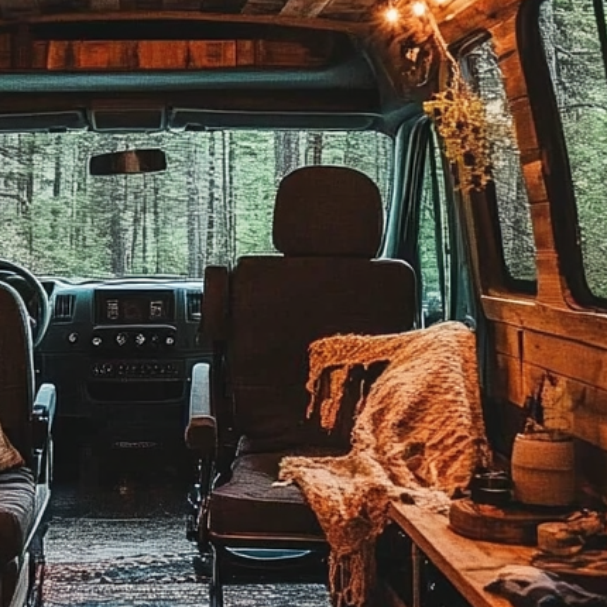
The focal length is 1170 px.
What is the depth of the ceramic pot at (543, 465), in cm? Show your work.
Edge pixels: (542, 430), (542, 508)
Real span: about 18.6 cm
Apparent span = 508 - 430 = 78 px
Depth = focal length * real span / apparent span = 1170 * 18.6 / 78 = 279.0 cm
